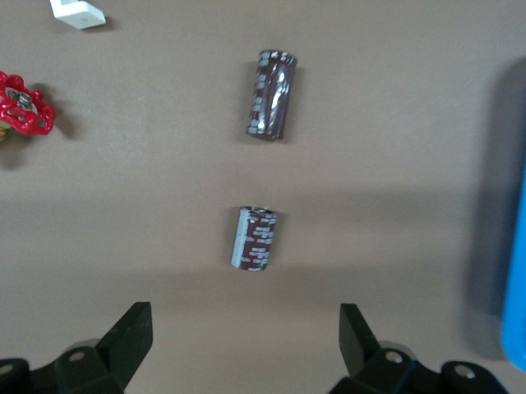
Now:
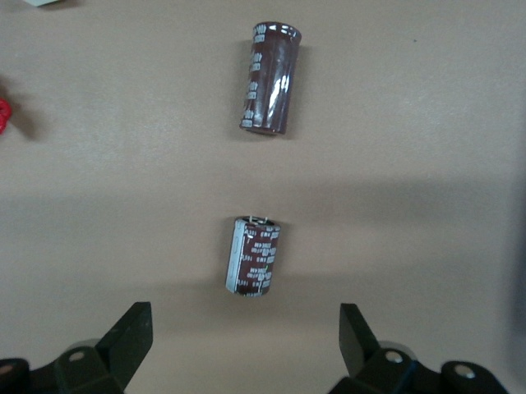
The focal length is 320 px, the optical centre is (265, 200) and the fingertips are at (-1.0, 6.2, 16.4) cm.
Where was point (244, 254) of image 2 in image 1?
[247, 236]
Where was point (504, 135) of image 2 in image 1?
[460, 145]
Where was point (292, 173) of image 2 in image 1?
[288, 171]
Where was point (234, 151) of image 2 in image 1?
[240, 152]
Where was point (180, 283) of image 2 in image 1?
[191, 262]
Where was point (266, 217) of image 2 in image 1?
[265, 207]
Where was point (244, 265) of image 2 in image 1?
[247, 245]
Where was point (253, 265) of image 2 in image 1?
[254, 245]
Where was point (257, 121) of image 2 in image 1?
[260, 128]
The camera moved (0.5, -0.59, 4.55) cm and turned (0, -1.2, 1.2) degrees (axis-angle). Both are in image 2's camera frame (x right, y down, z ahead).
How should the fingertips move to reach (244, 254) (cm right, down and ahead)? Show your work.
In image 1: (247, 236)
Lens distortion: small
With the camera's turn undone = (247, 236) rotated by (0, 1.2, -1.2) degrees = (254, 236)
Shift in y = 236 − 254 = -18 px
Pixels from centre = 236 − 200 = 36 px
Depth = (focal length × move down − pixels from centre × move ahead) ÷ shift = (320 × (-0.59) − 36 × 4.55) ÷ (-18) = (-188.8 − 163.8) ÷ (-18) = -352.6 ÷ (-18) = 19.6 cm
Right of the camera = (x − centre x) × depth ÷ focal length = (244 − 265) × 19.6 ÷ 320 = -1.3 cm
Down from the camera = (y − centre y) × depth ÷ focal length = (254 − 200) × 19.6 ÷ 320 = 3.3 cm
Offset = (right, down, depth) − fingertips = (-1.3, 3.3, 19.6) − (-1.0, 6.2, 16.4) = (-0.3, -2.9, 3.2) cm
Is that point where the fingertips would close? no
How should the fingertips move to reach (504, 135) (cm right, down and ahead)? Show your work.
In image 1: (460, 145)
Lens distortion: small
With the camera's turn undone = (460, 145) rotated by (0, 1.2, -1.2) degrees = (468, 140)
Shift in x = 468 − 504 = -36 px
Pixels from centre = 468 − 265 = 203 px
Depth = (focal length × move right − pixels from centre × move ahead) ÷ shift = (320 × 0.5 − 203 × 4.55) ÷ (-36) = (160 − 923.65) ÷ (-36) = -763.65 ÷ (-36) = 21.2 cm
Right of the camera ≈ 16.0 cm
Down from the camera ≈ -4.4 cm
Offset = (right, down, depth) − fingertips = (16.0, -4.4, 21.2) − (-1.0, 6.2, 16.4) = (17.0, -10.6, 4.8) cm
Is that point where the fingertips would close? no
